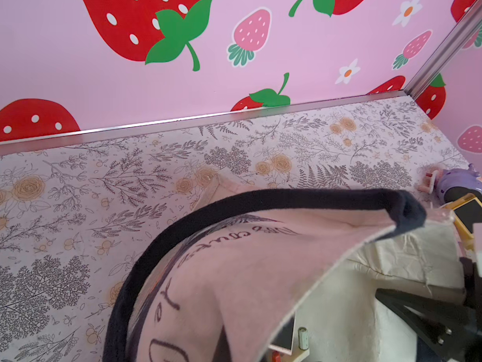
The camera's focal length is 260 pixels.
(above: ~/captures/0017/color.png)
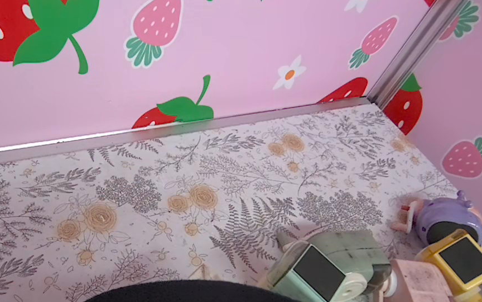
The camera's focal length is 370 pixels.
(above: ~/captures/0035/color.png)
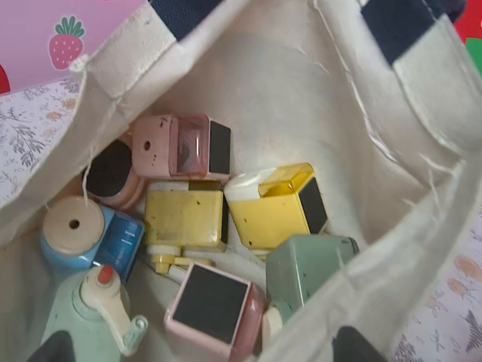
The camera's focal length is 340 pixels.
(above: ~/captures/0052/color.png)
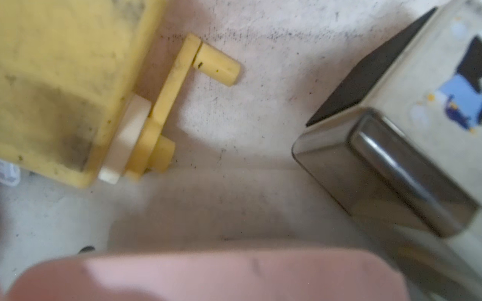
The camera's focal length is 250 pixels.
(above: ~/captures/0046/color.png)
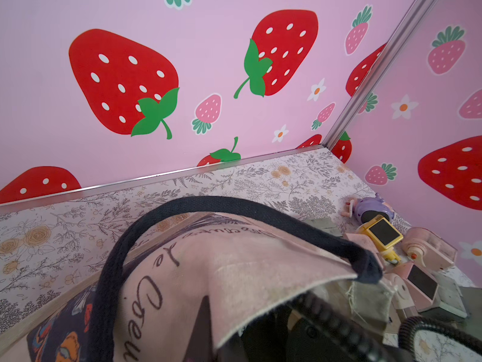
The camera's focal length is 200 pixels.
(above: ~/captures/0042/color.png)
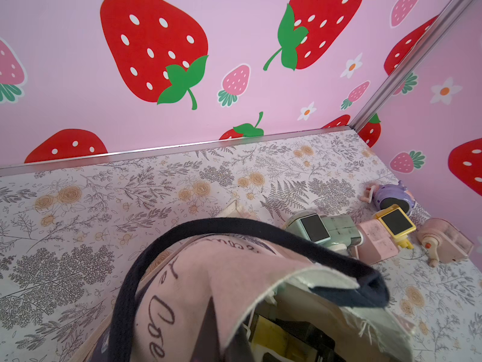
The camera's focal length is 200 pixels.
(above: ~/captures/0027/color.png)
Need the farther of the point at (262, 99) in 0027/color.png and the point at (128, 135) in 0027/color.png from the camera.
The point at (262, 99) in 0027/color.png
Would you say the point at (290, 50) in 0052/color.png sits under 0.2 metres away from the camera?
No
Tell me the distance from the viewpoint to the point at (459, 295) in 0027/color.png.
0.473 metres
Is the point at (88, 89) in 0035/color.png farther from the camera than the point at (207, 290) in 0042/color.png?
Yes
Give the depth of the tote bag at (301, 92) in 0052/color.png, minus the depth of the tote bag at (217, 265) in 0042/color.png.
0.194 metres
